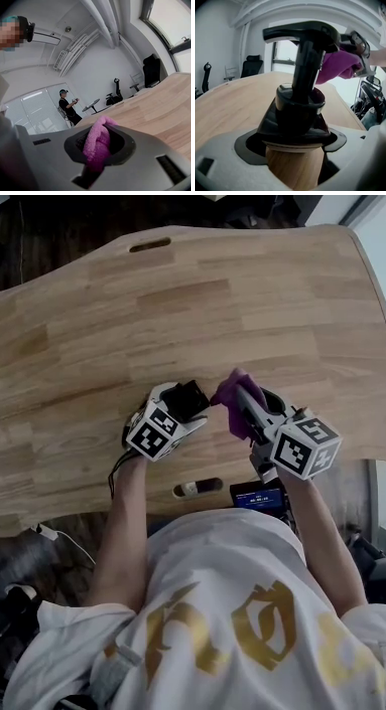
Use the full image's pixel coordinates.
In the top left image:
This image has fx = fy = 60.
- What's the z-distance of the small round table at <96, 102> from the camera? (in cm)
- Depth: 179.2 cm.
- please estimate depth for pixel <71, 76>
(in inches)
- I'd say 111.5 in.
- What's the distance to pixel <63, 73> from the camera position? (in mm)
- 2553 mm or so.
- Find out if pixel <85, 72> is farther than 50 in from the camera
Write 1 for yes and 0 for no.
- 1
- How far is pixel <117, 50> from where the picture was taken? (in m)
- Maybe 1.556 m.
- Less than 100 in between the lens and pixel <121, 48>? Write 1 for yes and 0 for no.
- 1
